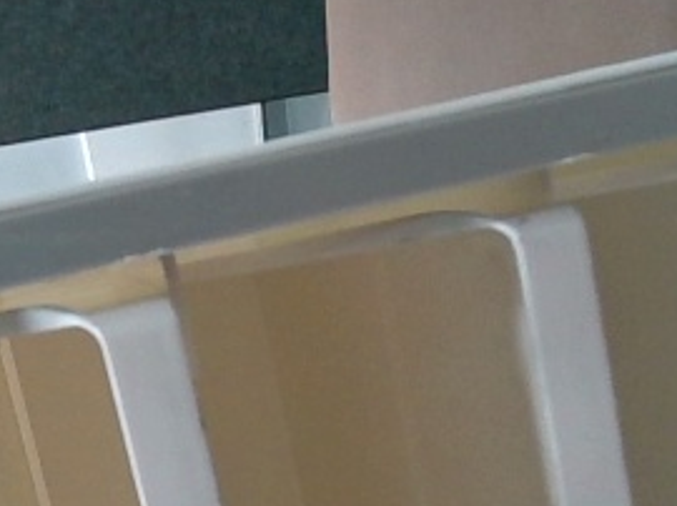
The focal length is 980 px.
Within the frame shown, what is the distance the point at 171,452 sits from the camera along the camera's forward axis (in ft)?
0.48

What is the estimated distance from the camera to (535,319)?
6.42 inches

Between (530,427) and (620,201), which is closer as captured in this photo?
(530,427)

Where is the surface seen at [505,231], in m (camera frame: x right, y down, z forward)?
(0.026, -0.003, 0.162)

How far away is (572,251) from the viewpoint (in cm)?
16.4

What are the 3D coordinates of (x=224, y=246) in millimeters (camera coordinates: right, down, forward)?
(-17, -1, 145)

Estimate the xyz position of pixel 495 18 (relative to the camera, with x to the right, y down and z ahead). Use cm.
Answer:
(5.8, -8.8, 39.2)

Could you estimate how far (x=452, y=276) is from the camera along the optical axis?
7.35 inches

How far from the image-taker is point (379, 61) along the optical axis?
0.53 m

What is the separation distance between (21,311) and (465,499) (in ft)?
0.34

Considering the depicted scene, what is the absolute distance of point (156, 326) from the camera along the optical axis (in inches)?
5.76

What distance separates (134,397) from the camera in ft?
0.48

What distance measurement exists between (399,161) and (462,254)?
0.04 metres

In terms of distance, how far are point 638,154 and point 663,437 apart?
0.10 meters

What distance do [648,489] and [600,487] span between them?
79mm

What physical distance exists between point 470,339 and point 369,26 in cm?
37.0

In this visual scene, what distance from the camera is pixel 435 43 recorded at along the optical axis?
0.45m

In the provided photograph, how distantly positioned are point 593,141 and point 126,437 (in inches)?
3.35

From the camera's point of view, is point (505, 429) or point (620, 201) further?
point (620, 201)

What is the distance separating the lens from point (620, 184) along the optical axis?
0.554ft
